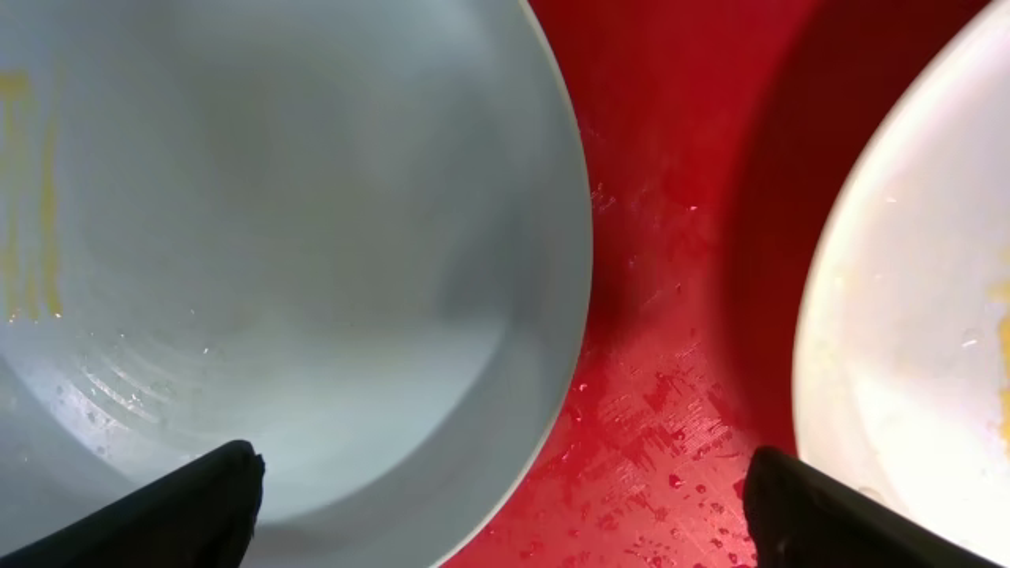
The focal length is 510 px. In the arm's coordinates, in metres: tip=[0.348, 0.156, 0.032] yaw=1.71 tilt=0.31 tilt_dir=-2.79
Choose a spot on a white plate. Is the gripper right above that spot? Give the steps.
White plate: pixel (295, 286)
Spot straight below the gripper: (509, 403)
Offset right in the picture ≈ -0.056 m
Offset up in the picture ≈ 0.028 m
Picture right, in the arm's axes = (cos(yaw), sin(yaw)) = (cos(1.71), sin(1.71)) = (-0.139, 0.990)
Picture up, in the arm's axes = (-sin(yaw), cos(yaw)) = (-0.990, -0.139)
Move = offset right * picture right + offset up * picture up = -0.056 * (-0.139, 0.990) + 0.028 * (-0.990, -0.139) = (-0.020, -0.059) m
Goal = tip + move = (0.348, 0.156) + (-0.020, -0.059) = (0.328, 0.097) m
Length of the move = sqrt((-0.020)^2 + (-0.059)^2) = 0.062 m
Lined up (within 0.02 m)? 0.062 >= 0.02, so no
